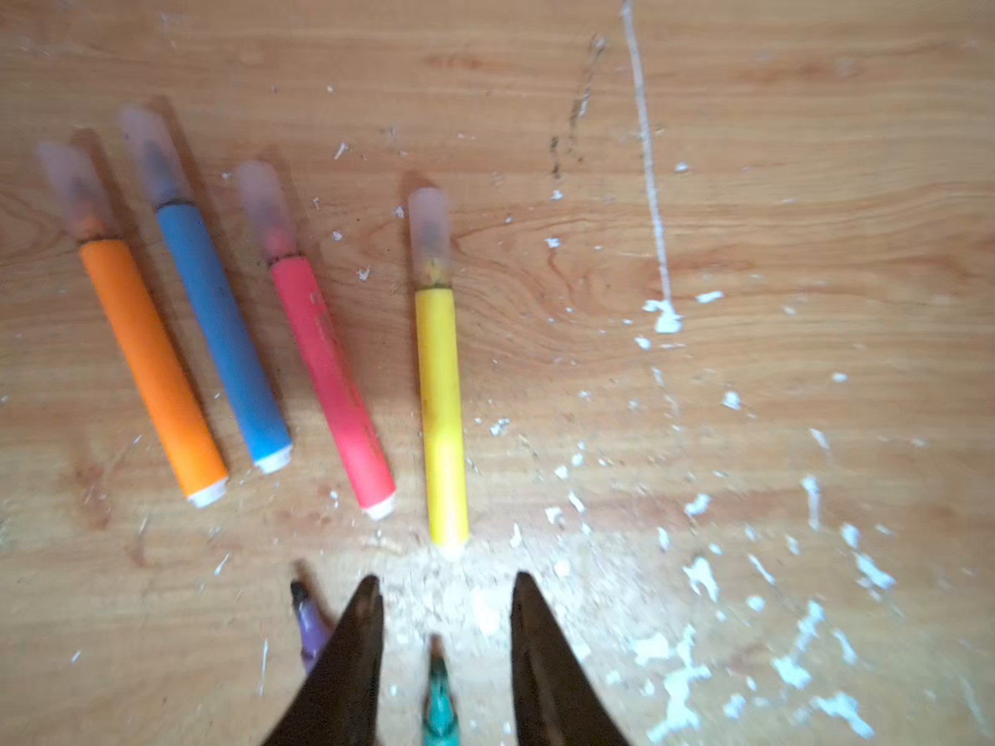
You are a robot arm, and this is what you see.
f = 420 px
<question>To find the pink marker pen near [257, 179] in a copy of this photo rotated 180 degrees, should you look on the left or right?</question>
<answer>right</answer>
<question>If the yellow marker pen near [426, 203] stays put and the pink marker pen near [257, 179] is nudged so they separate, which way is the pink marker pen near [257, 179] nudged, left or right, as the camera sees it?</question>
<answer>left</answer>
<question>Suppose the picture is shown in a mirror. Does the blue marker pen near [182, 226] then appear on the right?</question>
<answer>yes</answer>
